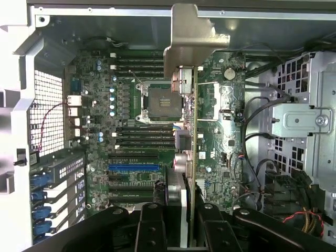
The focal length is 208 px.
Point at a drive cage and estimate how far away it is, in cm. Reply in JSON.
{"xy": [304, 121], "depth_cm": 29.1}
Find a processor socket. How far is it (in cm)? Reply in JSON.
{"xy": [158, 100], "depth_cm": 36.4}
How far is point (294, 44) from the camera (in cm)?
32.2
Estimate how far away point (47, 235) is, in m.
0.266
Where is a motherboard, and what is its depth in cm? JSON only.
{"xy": [132, 105], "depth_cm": 36.5}
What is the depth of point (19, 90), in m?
0.374
